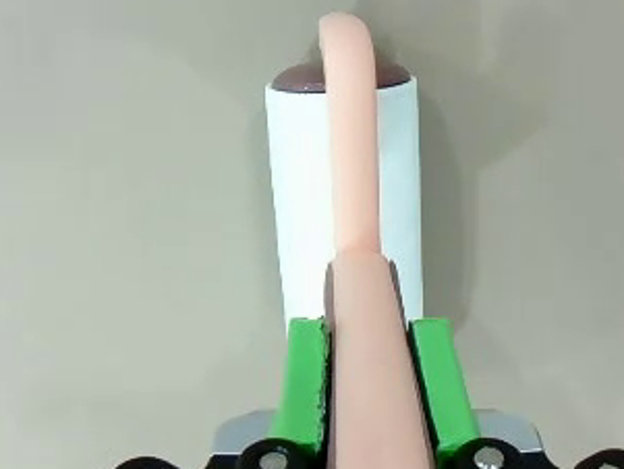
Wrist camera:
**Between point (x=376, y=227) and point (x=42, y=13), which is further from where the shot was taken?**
Point (x=42, y=13)

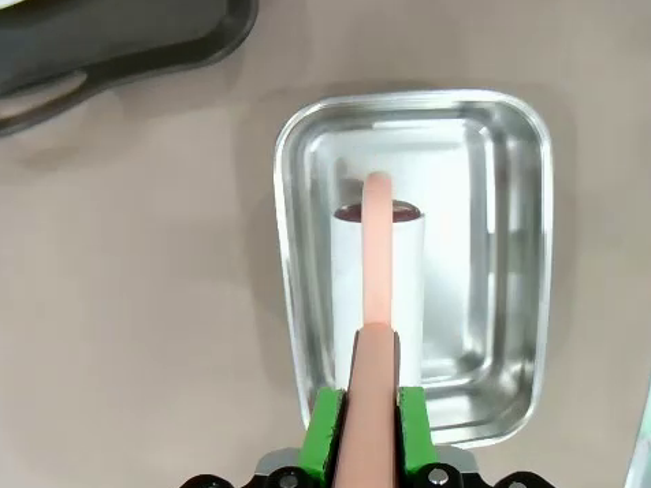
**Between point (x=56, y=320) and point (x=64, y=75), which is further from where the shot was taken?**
Point (x=56, y=320)

